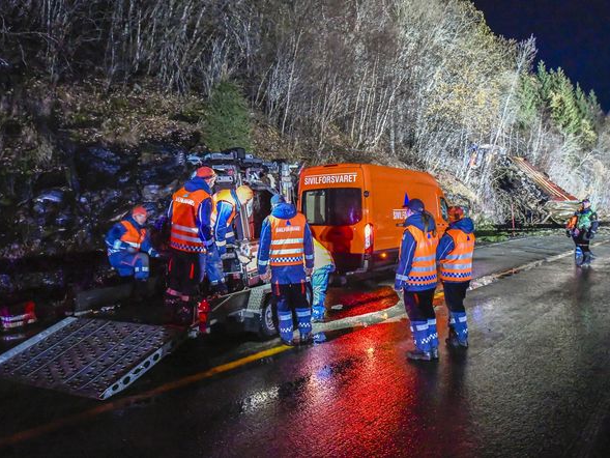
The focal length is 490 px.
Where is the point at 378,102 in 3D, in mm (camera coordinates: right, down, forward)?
(4639, -7997, 30632)

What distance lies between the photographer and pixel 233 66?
2133 centimetres

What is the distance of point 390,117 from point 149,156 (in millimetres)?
21241

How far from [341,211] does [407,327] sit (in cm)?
352

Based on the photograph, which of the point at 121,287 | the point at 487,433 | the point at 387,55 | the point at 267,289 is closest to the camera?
the point at 487,433

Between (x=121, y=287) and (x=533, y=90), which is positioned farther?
(x=533, y=90)

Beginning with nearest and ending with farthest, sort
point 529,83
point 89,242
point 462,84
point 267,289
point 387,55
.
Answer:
point 267,289 → point 89,242 → point 387,55 → point 462,84 → point 529,83

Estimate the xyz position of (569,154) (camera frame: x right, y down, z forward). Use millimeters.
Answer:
(29178, -8178, 53561)

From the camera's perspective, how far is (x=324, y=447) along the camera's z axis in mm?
3657

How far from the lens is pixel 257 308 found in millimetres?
6351

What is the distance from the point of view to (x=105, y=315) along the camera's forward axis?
7255mm

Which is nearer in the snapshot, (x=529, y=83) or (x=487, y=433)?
(x=487, y=433)

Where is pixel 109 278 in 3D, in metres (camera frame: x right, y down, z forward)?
(-4.03, 1.01, 10.03)

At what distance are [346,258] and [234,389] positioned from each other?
561cm

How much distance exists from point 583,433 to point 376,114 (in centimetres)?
2865

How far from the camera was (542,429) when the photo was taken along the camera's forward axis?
157 inches

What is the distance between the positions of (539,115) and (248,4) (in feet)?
158

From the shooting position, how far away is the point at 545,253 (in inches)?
668

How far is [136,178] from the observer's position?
12806 millimetres

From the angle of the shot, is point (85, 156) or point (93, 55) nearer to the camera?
point (85, 156)

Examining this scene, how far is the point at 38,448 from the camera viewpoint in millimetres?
3595

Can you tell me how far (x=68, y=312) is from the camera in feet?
25.7

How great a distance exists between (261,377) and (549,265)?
11.5m
